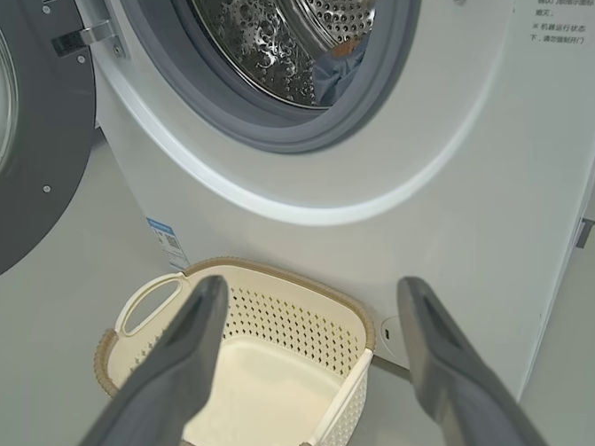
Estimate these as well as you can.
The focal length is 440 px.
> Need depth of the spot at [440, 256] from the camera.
approx. 38.3 cm
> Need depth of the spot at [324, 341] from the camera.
approx. 51.2 cm
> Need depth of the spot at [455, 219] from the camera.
approx. 35.5 cm
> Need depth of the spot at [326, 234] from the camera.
approx. 44.6 cm
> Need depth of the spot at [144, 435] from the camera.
approx. 6.4 cm
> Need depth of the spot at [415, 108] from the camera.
approx. 34.6 cm
